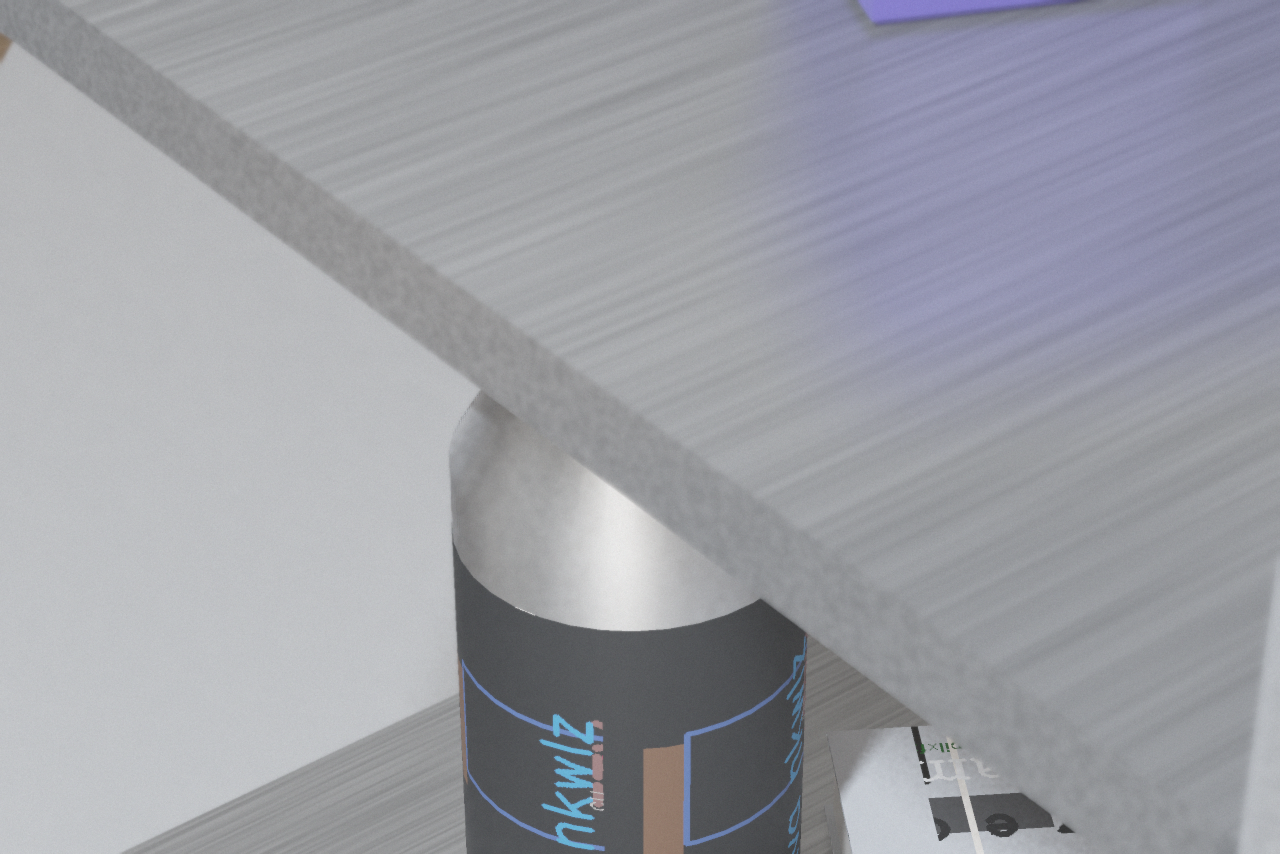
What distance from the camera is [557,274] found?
1.020ft

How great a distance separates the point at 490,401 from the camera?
0.508 meters

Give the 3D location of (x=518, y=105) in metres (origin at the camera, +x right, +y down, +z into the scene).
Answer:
(-0.013, -0.035, 0.340)

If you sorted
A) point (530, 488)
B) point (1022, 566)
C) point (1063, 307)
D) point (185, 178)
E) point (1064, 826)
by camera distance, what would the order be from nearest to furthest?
point (1022, 566)
point (1063, 307)
point (530, 488)
point (1064, 826)
point (185, 178)

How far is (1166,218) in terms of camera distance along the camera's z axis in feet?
1.049

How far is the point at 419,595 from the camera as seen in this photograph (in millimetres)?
1060

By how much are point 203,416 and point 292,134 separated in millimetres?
825

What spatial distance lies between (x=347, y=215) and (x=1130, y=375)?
0.272 ft

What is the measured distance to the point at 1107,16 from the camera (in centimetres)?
35.7

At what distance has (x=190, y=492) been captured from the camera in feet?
3.643

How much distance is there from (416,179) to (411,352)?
862 millimetres

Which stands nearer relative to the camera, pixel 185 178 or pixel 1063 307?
pixel 1063 307

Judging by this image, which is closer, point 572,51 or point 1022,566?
point 1022,566

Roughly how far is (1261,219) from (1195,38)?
1.59 inches

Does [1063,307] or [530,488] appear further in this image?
[530,488]

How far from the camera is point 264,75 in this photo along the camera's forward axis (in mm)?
346

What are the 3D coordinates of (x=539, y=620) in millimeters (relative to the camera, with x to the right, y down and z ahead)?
(-16, 31, 504)

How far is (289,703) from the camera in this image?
3.321ft

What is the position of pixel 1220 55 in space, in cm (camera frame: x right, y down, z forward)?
(6.5, -4.1, 34.9)

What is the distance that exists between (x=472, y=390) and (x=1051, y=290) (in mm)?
862

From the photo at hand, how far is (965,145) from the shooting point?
33.3 cm

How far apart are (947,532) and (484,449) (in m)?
0.236

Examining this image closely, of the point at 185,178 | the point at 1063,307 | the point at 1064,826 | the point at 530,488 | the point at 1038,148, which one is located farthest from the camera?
the point at 185,178
